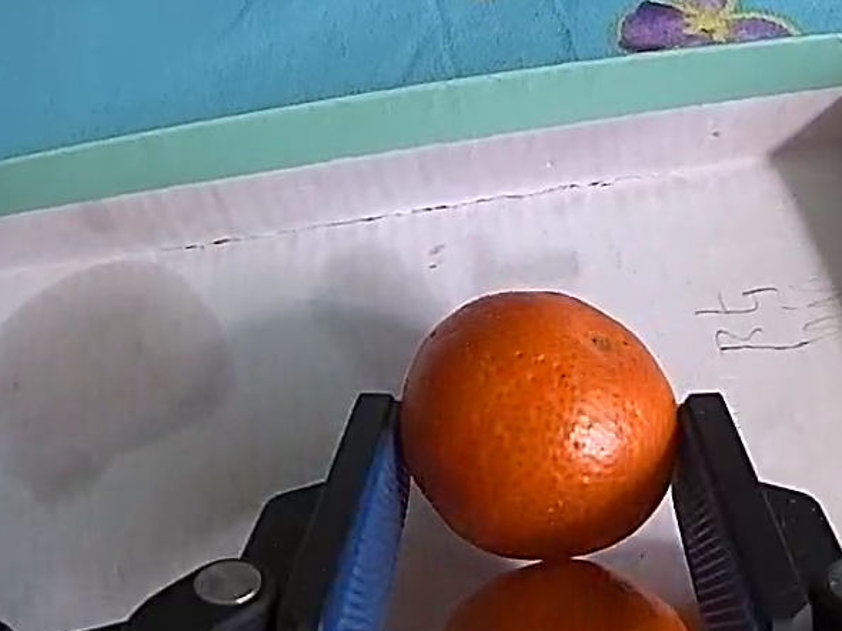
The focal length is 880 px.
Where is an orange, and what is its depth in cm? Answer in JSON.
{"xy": [538, 420], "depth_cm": 10.5}
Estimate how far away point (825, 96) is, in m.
0.164
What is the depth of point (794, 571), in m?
0.078
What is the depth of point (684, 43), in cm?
20.0
